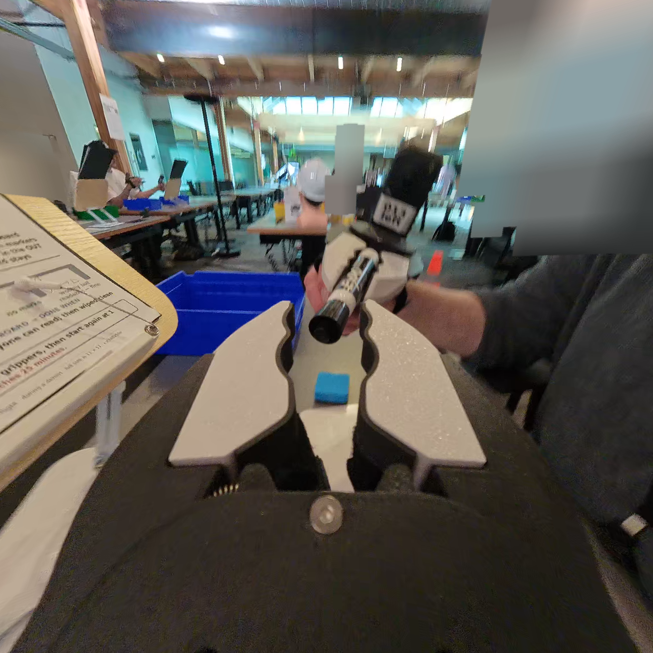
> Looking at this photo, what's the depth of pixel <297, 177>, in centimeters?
164.6cm.
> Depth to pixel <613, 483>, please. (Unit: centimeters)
24.2cm.
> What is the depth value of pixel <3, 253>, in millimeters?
216mm.
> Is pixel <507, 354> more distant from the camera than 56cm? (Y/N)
N.
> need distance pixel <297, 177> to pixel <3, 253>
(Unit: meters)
1.659m.
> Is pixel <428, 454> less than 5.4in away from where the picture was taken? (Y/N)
Y.
